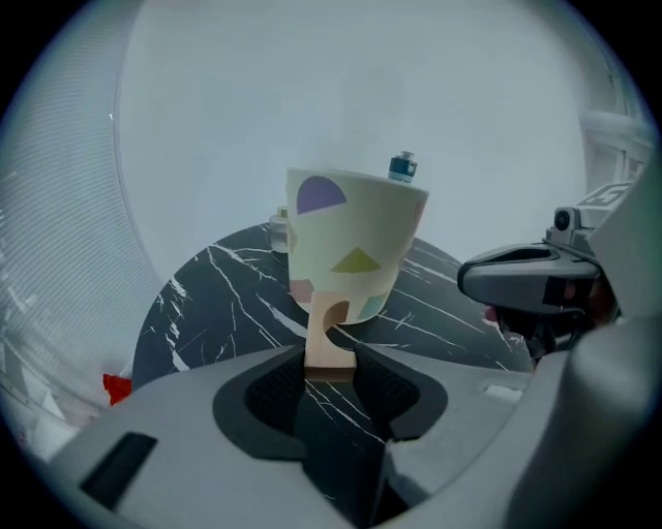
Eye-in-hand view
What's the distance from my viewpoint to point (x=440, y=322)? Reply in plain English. Maybe 232 mm.
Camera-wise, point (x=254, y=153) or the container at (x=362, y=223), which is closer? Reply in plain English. I'd say the container at (x=362, y=223).
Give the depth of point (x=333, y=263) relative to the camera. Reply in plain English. Roughly 159 mm.
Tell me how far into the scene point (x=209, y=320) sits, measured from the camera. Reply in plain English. I'd say 184 mm.
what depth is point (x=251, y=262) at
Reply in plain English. Maybe 307 mm.
